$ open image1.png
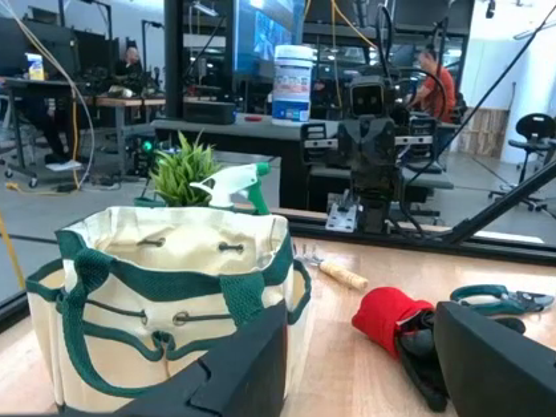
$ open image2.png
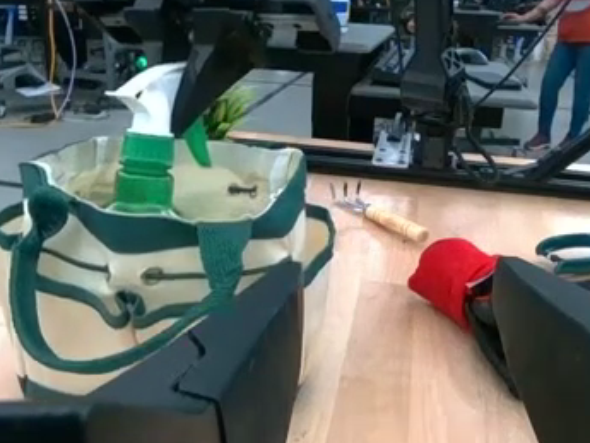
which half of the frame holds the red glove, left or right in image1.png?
right
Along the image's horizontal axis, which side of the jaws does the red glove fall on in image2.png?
right
